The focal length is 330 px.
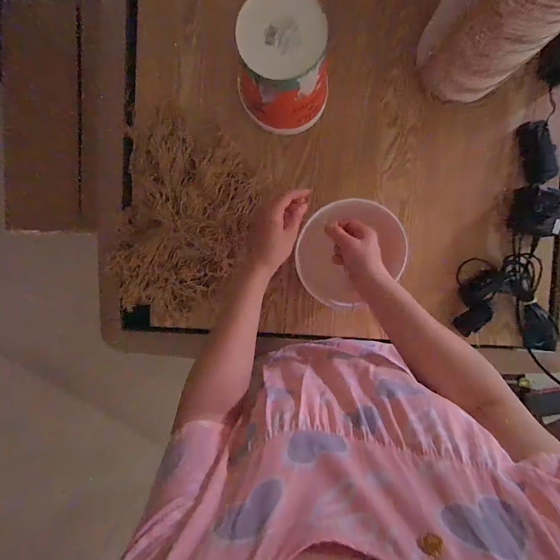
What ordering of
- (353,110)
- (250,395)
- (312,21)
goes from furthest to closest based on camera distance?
(353,110) > (312,21) > (250,395)

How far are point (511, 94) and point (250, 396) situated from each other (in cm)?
70.9

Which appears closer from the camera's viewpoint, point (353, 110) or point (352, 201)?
point (352, 201)

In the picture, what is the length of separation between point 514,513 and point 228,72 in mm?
713

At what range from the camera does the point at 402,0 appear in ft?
1.888

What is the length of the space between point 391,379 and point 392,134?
0.457 metres

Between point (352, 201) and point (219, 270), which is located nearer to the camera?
point (352, 201)

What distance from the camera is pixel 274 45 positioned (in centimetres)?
47.0

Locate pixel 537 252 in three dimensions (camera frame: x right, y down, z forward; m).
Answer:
(0.462, -0.050, 0.584)

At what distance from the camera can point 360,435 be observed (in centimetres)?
30.1

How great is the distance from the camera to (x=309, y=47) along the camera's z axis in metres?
0.474

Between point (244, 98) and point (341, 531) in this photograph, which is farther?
point (244, 98)

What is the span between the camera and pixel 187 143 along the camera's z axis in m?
0.587

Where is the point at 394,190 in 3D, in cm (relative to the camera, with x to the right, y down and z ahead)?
(21.8, -17.0, 61.9)

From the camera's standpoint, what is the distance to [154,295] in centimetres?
60.0

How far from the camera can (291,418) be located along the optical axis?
1.051ft

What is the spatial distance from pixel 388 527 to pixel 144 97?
2.316ft

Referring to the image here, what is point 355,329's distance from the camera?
63.1 cm

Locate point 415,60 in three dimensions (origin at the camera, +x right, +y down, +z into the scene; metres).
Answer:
(0.244, -0.394, 0.584)

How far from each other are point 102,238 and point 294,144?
1.377ft

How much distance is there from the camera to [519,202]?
1.943 feet

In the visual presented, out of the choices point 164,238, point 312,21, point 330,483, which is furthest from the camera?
point 164,238

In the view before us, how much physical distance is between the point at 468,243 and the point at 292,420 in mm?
514
